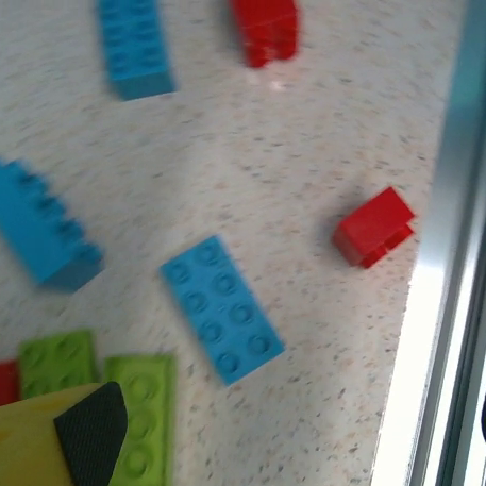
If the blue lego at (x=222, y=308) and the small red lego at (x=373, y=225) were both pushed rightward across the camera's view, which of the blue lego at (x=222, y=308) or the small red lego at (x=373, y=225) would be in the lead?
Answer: The small red lego
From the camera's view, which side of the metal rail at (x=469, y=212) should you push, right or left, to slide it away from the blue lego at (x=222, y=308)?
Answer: Left
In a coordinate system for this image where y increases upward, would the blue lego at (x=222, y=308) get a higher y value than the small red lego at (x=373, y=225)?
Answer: No
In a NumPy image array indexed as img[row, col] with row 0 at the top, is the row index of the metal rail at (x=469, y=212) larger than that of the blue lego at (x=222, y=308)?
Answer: No
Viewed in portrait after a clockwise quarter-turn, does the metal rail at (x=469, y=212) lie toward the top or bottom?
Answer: Bottom
